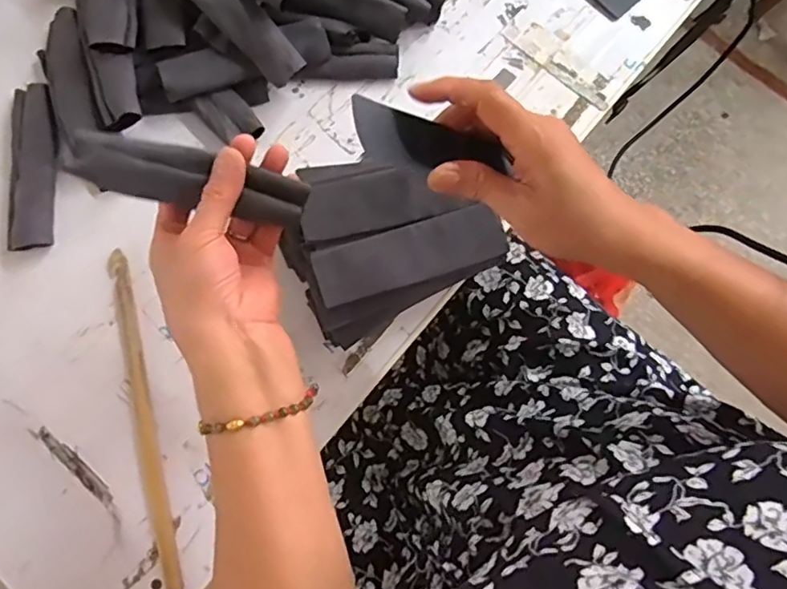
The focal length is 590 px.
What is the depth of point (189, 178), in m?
0.36
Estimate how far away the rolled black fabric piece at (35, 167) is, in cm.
51.4
